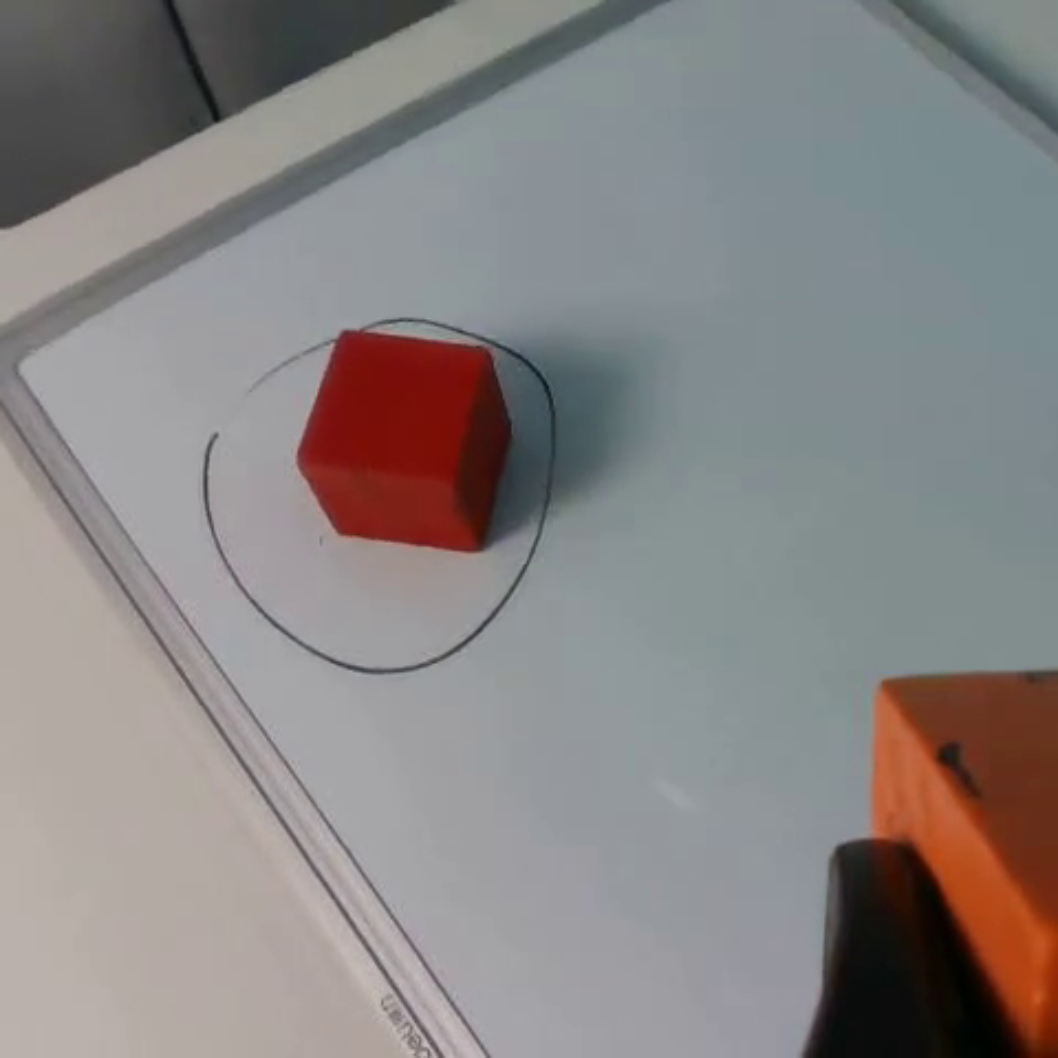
Operator: Someone wants to drag the whiteboard at x=904, y=413 to the red cube at x=404, y=446. Do they drag it right or left in the picture?
[1] left
[2] right
Robot: 1
Operator: Estimate the width of the red cube at x=404, y=446: is it below 0.04m?
[1] Yes
[2] No
Robot: 2
